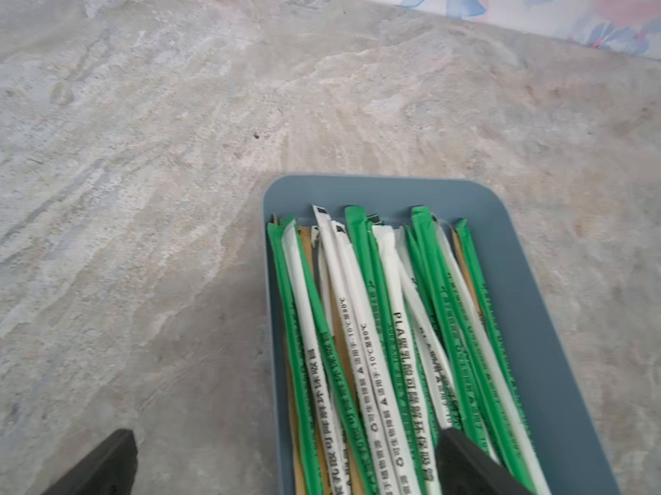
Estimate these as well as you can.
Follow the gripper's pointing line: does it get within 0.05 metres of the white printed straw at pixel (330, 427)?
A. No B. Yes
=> A
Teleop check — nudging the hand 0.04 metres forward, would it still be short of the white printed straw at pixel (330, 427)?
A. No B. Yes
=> B
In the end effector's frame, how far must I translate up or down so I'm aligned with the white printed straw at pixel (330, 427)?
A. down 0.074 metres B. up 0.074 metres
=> A
